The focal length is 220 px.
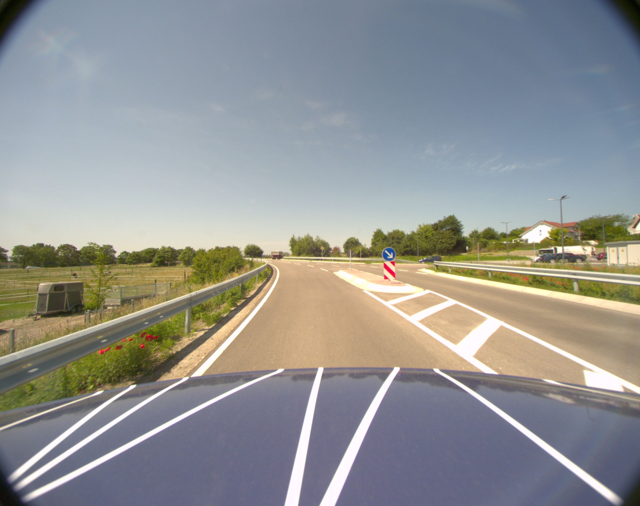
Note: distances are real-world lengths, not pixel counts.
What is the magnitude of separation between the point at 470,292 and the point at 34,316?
2860 cm

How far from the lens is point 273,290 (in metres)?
10.2

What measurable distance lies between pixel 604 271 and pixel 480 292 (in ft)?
46.2

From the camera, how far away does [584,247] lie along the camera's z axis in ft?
183

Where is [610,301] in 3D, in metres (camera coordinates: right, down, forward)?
(9.06, 1.42, 7.03)

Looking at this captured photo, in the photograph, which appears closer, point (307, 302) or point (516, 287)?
point (307, 302)

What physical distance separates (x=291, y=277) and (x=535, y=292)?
39.4 feet

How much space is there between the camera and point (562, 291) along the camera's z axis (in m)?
8.01

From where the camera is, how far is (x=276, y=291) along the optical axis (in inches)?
384

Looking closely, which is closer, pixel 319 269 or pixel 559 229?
pixel 319 269

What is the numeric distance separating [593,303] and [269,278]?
14701mm

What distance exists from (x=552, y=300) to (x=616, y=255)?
737 inches

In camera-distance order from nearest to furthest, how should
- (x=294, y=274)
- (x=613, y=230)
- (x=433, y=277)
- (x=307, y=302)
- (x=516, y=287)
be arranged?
(x=307, y=302) < (x=516, y=287) < (x=433, y=277) < (x=294, y=274) < (x=613, y=230)

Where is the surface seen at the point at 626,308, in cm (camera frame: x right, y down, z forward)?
(868, 151, 640)

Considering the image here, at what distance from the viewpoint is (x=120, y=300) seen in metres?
19.6

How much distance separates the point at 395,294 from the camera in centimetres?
871

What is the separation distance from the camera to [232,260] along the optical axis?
27.5m

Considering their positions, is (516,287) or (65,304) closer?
(516,287)

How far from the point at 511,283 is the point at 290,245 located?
6779 cm

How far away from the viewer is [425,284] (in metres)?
11.5

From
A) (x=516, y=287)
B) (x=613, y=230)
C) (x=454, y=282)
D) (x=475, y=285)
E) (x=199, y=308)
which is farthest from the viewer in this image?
(x=613, y=230)

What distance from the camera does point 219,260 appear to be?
27731 millimetres

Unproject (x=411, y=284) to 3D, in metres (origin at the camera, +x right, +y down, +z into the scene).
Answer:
(4.57, 1.48, 11.34)
